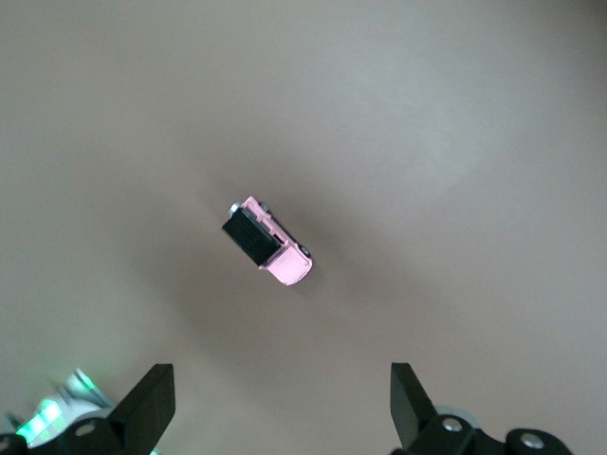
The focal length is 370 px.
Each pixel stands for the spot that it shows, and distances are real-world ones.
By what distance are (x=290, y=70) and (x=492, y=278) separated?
370mm

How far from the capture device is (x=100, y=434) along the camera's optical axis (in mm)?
101

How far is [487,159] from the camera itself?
444 mm

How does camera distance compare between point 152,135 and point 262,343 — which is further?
point 262,343

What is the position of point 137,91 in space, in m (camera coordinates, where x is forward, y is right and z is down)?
(0.501, -0.231, -0.192)

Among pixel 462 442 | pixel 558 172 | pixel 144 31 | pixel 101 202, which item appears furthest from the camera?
pixel 101 202

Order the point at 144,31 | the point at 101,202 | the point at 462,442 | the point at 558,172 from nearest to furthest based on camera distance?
the point at 462,442, the point at 558,172, the point at 144,31, the point at 101,202

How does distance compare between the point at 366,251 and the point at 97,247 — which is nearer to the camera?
the point at 366,251

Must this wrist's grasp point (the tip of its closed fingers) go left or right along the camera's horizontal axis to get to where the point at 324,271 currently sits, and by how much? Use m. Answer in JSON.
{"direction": "right", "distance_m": 0.036}

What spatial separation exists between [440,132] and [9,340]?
29.93 inches

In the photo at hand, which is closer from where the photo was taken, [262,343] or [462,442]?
[462,442]

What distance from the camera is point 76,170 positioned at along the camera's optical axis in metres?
0.540

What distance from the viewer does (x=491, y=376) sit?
0.497 m

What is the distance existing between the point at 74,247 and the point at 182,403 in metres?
0.300

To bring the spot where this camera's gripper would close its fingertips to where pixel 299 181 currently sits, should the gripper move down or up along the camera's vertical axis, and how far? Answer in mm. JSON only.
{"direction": "up", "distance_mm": 129}

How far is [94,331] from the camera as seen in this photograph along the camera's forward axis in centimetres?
59.2

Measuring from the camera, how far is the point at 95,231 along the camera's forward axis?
1.822 feet

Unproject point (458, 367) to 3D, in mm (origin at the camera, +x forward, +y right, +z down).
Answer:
(502, 209, 187)

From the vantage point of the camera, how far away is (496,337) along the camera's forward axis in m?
0.486

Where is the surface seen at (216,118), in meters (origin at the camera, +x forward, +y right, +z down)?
(0.490, -0.120, -0.152)

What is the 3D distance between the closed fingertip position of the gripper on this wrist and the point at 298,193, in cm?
34.7

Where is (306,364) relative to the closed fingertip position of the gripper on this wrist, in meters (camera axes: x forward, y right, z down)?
(0.376, 0.011, 0.133)

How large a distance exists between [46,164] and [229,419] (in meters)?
0.482

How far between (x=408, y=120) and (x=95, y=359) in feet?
1.996

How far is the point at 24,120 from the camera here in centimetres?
53.8

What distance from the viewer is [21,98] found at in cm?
53.1

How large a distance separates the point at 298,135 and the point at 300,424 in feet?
1.412
